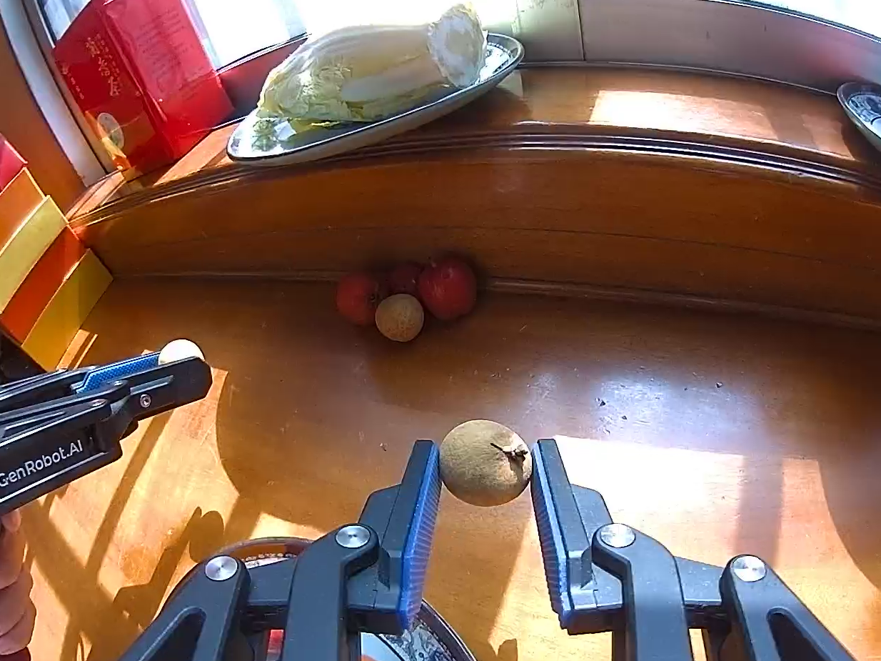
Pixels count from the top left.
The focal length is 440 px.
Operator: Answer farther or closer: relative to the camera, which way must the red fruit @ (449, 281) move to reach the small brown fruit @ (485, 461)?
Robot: closer
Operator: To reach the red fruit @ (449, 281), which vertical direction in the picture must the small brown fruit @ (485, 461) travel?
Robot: up
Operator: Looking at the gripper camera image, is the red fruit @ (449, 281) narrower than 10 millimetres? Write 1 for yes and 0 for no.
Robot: 0
